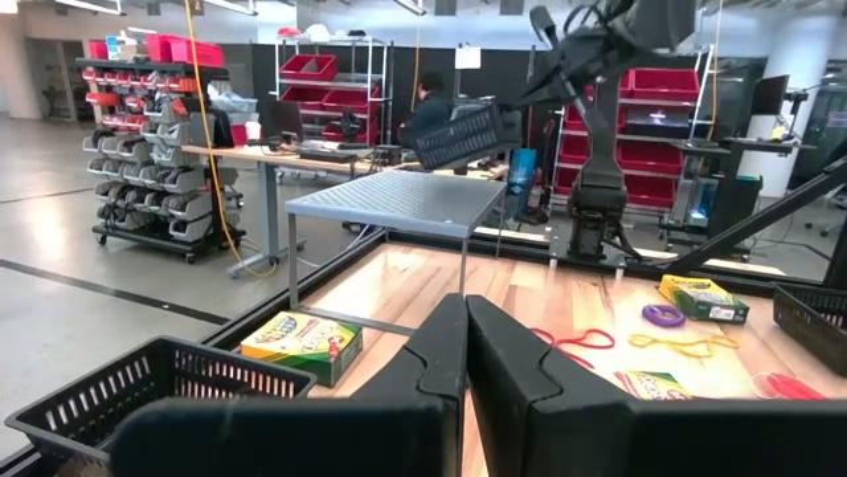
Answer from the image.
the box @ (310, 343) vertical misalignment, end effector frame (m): down: 0.18
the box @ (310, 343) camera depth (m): 0.41
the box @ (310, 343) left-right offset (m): left: 0.12
